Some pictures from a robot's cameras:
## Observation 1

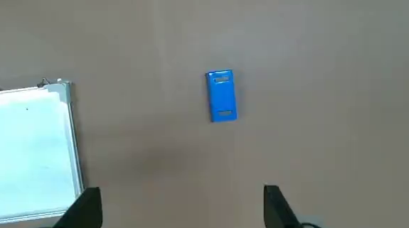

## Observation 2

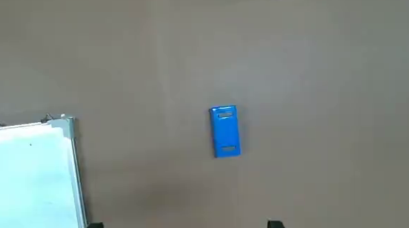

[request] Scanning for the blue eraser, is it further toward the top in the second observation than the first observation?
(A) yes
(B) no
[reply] B
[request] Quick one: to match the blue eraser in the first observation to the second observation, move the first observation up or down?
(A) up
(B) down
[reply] B
